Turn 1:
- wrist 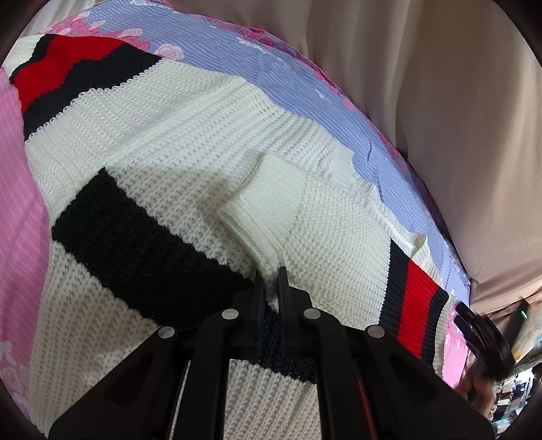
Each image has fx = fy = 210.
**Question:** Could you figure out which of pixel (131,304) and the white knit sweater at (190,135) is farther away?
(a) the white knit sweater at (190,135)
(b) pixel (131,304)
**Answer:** a

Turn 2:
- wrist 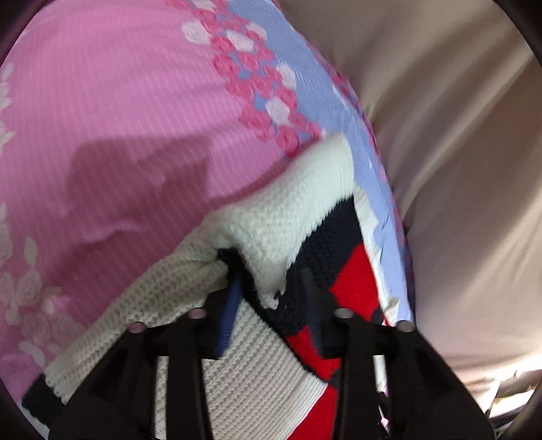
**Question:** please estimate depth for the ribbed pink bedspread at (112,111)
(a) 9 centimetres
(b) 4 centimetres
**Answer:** a

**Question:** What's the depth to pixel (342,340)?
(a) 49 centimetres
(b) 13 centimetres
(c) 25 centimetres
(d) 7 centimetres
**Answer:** d

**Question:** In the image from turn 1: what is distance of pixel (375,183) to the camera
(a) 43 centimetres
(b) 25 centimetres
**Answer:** b

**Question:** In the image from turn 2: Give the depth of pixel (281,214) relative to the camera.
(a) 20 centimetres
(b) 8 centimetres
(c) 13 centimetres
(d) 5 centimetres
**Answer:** c

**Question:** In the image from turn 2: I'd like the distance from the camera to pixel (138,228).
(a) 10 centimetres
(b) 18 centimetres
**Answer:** a

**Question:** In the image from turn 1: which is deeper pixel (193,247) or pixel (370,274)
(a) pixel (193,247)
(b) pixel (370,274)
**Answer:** b

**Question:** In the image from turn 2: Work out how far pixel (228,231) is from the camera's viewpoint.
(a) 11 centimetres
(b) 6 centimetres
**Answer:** a

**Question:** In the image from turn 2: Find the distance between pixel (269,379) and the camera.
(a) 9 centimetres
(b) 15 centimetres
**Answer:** b

